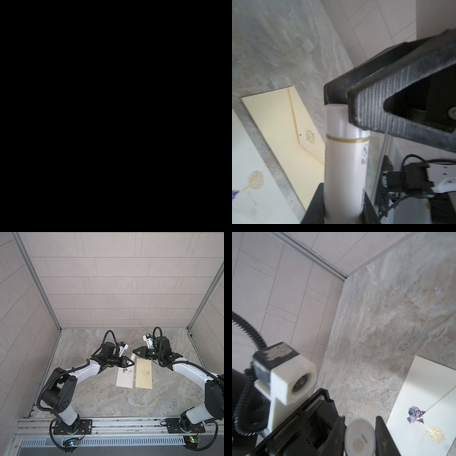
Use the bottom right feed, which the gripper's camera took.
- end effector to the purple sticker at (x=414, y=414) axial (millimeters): 105
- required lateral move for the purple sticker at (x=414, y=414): right
